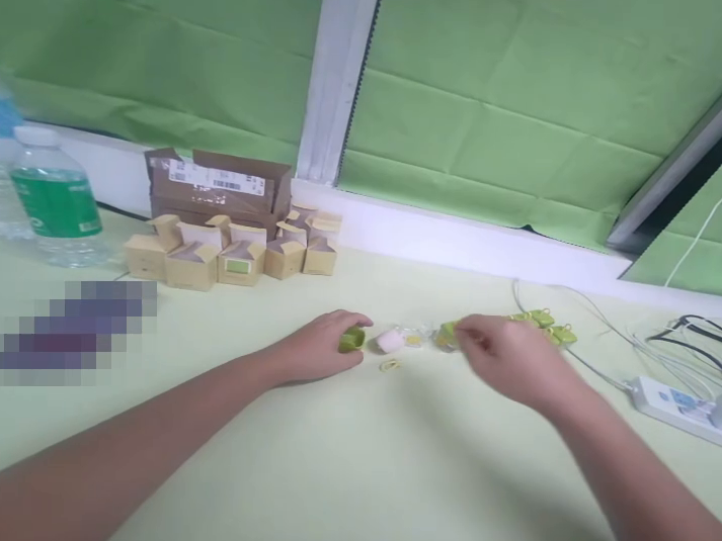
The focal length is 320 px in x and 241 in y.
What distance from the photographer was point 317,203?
2.417ft

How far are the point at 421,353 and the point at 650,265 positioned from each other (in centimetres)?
67.8

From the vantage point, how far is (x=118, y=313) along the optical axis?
1.530 ft

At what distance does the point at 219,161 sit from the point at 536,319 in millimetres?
659

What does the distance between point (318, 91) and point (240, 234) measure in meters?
0.38

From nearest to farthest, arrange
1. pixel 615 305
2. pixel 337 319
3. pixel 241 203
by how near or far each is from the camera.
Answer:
1. pixel 337 319
2. pixel 241 203
3. pixel 615 305

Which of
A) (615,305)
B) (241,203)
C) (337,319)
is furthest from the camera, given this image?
(615,305)

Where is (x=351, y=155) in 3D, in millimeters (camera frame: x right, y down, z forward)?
(-17, -323, 690)

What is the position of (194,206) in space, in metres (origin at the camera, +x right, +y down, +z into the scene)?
(-0.243, -0.129, 0.538)

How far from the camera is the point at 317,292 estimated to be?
568mm

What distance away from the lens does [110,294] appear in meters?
0.46

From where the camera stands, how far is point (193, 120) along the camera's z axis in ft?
2.36

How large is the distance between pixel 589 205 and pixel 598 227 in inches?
3.24

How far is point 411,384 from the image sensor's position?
1.350ft

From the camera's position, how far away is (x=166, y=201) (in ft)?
1.75

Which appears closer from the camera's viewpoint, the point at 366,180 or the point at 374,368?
the point at 374,368

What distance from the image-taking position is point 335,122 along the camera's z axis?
24.73 inches

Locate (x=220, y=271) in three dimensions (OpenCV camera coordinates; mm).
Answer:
(-204, 2, 535)

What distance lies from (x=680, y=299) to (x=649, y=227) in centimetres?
28.4

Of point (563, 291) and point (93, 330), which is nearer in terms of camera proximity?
point (93, 330)

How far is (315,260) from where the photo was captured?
602 millimetres

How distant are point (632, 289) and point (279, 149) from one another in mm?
960

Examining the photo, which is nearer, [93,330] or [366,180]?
[93,330]
